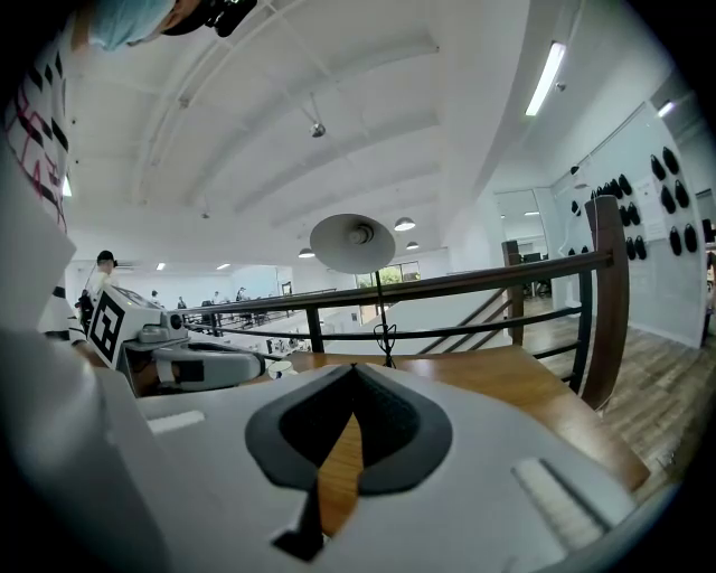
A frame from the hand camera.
1. the depth at the point at (337, 317)?
Looks like 8.41 m.
2. the depth at the point at (314, 218)?
Looks like 5.75 m.
3. the depth at the point at (237, 365)?
Looks like 0.13 m.
4. the depth at the point at (314, 307)?
Looks like 0.94 m.
5. the depth at the point at (468, 143)?
Looks like 1.67 m.
6. the depth at the point at (326, 303)?
Looks like 0.90 m.
7. What distance separates the point at (468, 206) from the camera?
It's 2.95 m away.
